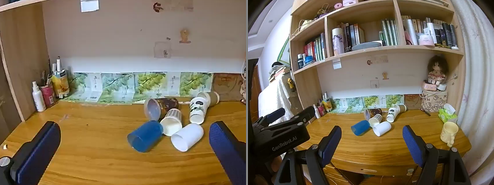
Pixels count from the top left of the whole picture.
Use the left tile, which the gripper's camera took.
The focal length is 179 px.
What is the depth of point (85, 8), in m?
0.704
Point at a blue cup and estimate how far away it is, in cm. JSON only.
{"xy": [146, 136], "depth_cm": 47.6}
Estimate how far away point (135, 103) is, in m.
0.732
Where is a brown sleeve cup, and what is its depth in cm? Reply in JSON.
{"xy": [210, 98], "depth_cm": 63.5}
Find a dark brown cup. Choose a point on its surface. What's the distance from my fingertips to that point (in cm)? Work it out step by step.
Where the fingertips would meet: pixel (132, 117), depth ≈ 13.1 cm
Dark brown cup: pixel (160, 107), depth ≈ 58.3 cm
Forward = object depth − fingertip depth = 58.3 − 13.1 = 45.2 cm
Right of the fingertips ≈ 9.3 cm
Down from the fingertips ≈ 8.6 cm
Straight-line distance = √(forward² + right² + down²) = √(45.2² + 9.3² + 8.6²) = 46.9 cm
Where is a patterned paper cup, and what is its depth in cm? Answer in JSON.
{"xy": [172, 122], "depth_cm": 52.8}
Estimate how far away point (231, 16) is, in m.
0.642
